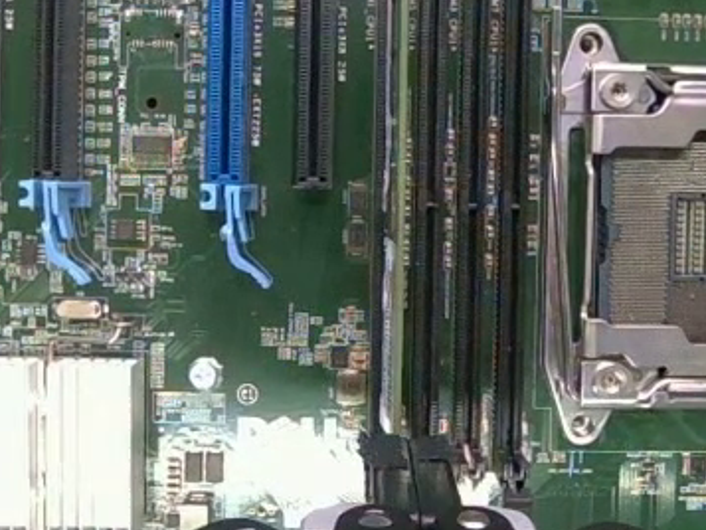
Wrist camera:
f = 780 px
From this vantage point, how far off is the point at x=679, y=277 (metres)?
Approx. 0.188 metres

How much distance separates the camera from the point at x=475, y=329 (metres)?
Approx. 0.191 metres

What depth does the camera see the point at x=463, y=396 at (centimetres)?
Approx. 19.2 centimetres

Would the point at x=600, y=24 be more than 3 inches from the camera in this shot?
Yes

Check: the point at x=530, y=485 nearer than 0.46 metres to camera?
Yes

